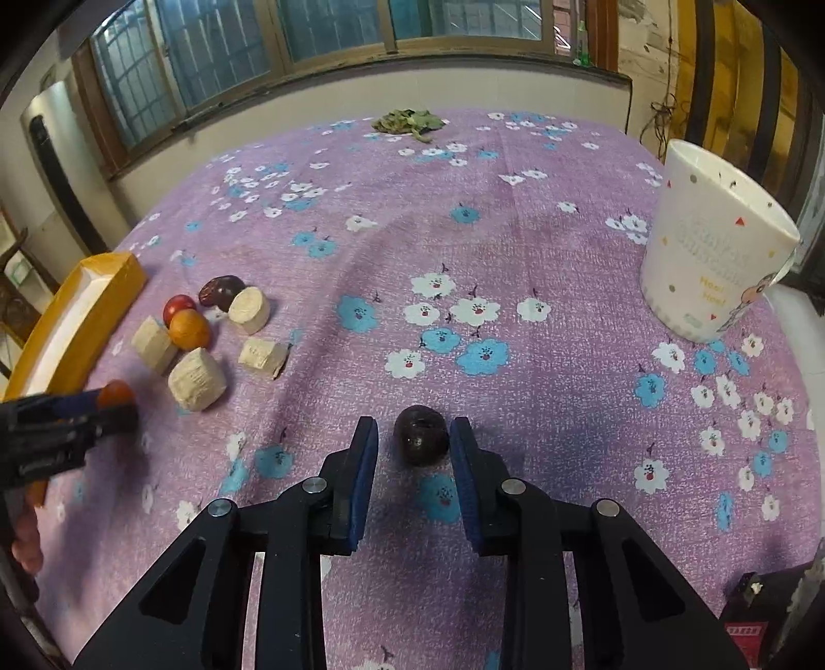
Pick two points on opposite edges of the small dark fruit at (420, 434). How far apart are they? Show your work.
True size ≈ 2.5 cm
Opposite edges: (413, 405), (428, 465)
Apparent size = √((428 − 413)² + (465 − 405)²) = 62 px
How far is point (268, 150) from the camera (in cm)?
45.6
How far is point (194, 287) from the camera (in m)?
0.233
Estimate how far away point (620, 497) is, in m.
0.105
